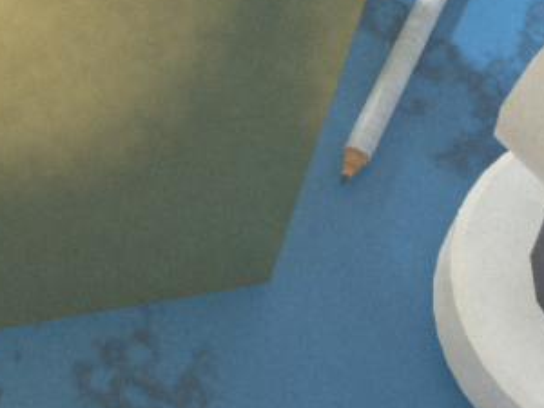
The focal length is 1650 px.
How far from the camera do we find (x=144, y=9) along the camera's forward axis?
0.436 meters

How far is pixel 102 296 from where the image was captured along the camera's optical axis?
592 millimetres

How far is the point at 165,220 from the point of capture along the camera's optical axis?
0.551 m

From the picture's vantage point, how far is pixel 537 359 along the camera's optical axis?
58.2cm

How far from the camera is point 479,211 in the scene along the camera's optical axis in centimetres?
60.7

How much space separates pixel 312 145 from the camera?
1.741 ft

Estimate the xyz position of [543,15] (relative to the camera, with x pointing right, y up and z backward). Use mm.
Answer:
(114, 79, -699)

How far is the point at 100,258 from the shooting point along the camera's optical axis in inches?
22.20

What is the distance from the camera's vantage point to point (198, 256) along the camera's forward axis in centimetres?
58.3

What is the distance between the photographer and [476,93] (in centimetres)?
67.5
